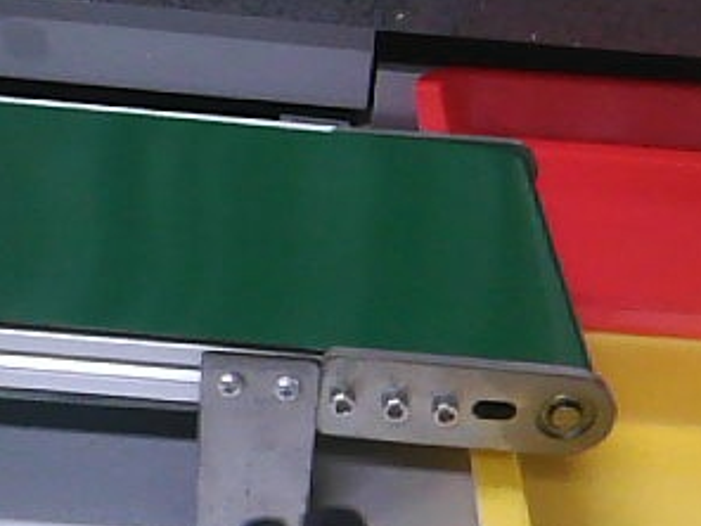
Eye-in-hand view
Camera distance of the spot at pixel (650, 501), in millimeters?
approximately 381 millimeters

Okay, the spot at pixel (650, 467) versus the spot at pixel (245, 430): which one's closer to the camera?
the spot at pixel (245, 430)

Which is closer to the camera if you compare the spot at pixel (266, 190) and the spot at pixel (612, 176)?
the spot at pixel (266, 190)

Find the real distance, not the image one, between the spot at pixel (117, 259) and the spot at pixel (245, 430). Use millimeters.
approximately 68 millimeters

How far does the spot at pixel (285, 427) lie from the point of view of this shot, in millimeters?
approximately 327 millimeters

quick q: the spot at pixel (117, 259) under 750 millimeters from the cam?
yes

